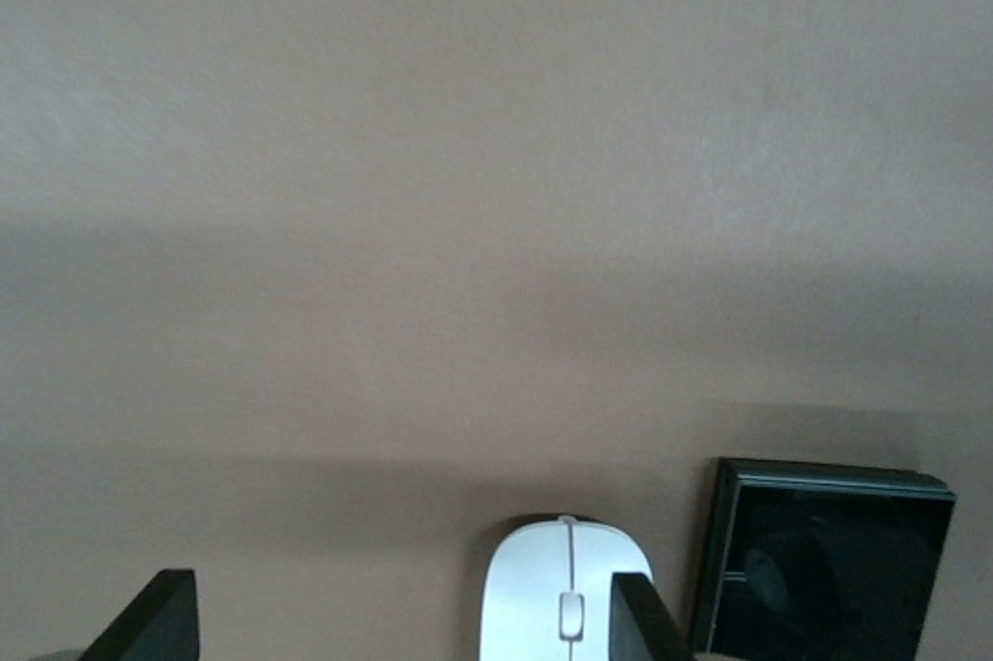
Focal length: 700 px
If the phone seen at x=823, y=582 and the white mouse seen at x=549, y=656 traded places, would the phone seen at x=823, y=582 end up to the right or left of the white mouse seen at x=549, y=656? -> Left
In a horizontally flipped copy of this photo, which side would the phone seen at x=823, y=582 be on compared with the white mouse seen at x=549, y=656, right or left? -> Left
